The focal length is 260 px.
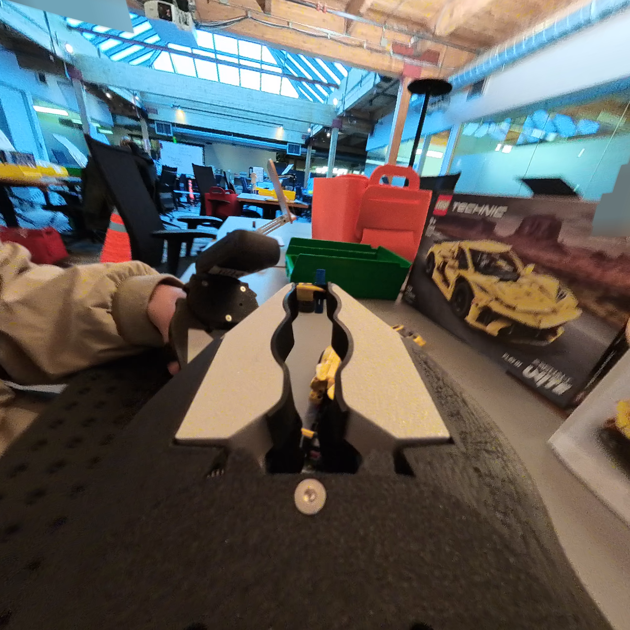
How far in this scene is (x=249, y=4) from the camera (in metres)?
3.832

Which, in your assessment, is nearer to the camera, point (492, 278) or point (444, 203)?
point (492, 278)

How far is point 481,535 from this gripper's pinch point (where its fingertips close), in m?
0.123

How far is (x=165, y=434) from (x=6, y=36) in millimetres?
7547

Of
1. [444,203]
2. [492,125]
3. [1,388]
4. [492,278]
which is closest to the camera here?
[1,388]

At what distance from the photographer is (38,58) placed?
14.375 feet

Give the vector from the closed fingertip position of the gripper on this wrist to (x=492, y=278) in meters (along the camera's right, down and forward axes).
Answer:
(0.310, -0.049, 0.309)

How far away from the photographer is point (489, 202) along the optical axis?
18.56 inches

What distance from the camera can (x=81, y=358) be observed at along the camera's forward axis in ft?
1.010

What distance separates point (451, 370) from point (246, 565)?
449 mm

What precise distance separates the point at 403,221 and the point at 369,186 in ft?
0.551

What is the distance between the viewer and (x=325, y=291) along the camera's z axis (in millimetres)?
135

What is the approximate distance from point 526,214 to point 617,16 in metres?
4.937

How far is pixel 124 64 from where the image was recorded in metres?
4.741

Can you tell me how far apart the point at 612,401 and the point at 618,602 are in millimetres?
161

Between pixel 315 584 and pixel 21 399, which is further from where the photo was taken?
pixel 21 399

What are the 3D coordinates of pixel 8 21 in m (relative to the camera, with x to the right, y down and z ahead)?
(-4.258, -4.076, 3.667)

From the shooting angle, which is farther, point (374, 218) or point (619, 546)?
point (374, 218)

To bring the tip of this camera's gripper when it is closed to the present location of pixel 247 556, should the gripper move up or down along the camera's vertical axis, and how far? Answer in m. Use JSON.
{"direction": "down", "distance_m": 0.054}

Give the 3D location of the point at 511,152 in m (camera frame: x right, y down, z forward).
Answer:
(3.109, -2.575, 4.178)

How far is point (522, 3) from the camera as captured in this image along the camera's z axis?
348.3 centimetres

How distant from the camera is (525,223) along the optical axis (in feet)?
1.358

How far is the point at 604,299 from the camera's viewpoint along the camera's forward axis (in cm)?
32.9

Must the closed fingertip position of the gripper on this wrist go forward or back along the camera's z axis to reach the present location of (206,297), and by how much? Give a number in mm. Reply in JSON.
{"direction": "forward", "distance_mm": 105}

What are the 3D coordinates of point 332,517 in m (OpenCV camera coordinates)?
(0.003, 0.036, 0.047)

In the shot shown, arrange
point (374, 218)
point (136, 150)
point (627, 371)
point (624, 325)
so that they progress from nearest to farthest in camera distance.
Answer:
point (627, 371) < point (624, 325) < point (374, 218) < point (136, 150)

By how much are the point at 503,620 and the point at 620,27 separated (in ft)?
17.596
